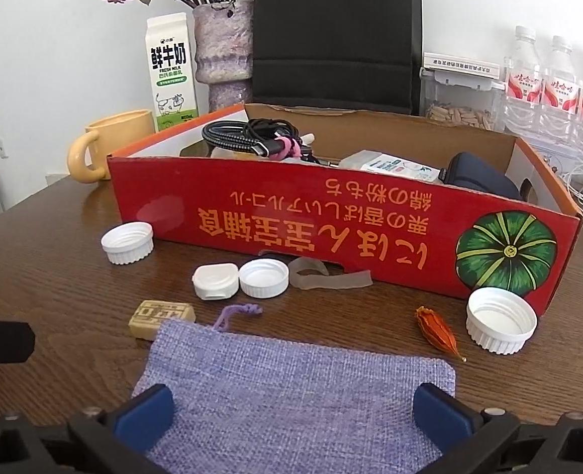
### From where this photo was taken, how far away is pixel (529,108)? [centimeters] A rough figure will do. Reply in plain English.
The camera is separated from pixel (529,108) by 46 cm.

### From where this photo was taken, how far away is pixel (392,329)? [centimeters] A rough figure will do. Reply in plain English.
The camera is separated from pixel (392,329) by 19 cm.

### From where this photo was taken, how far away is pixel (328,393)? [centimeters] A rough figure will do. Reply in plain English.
The camera is separated from pixel (328,393) by 15 cm.

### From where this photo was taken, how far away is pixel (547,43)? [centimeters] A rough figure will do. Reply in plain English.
The camera is separated from pixel (547,43) by 42 cm.

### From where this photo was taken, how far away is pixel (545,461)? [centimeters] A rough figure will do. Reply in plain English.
The camera is separated from pixel (545,461) by 5 cm.

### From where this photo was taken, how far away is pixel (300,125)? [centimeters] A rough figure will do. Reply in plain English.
The camera is separated from pixel (300,125) by 43 cm.

